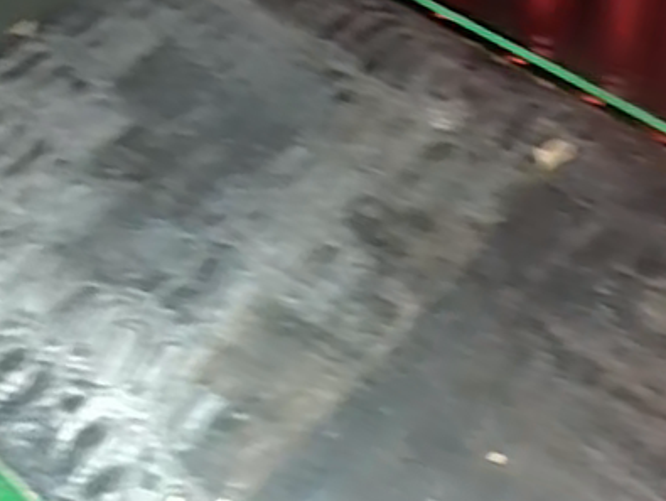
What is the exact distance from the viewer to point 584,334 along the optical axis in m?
0.88

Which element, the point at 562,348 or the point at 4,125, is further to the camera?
the point at 4,125

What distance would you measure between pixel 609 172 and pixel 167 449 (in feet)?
1.54

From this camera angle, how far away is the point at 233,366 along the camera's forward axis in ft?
2.97

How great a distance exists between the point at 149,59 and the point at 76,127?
10.8cm

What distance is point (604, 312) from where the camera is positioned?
88.8 centimetres

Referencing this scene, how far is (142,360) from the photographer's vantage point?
926mm

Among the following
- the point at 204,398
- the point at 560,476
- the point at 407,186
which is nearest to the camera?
the point at 560,476

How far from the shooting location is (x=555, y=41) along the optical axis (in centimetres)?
109.0

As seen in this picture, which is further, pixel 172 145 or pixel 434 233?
pixel 172 145

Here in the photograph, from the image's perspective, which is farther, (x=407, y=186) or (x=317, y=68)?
(x=317, y=68)

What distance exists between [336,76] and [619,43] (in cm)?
28.7

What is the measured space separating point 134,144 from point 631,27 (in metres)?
0.50

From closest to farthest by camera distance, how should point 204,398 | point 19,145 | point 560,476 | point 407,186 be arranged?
1. point 560,476
2. point 204,398
3. point 407,186
4. point 19,145

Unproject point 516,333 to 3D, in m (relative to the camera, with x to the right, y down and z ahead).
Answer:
(0.156, 0.070, 0.887)

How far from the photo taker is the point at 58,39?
115.6 centimetres

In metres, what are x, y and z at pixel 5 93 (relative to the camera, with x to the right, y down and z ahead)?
(-0.340, -0.164, 1.129)

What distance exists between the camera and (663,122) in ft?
3.44

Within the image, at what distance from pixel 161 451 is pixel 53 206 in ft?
0.94

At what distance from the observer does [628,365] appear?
2.811ft

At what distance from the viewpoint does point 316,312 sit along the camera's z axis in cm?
92.4

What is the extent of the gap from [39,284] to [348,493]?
1.157 ft

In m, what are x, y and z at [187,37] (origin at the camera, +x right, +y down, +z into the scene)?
(-0.155, -0.228, 1.142)
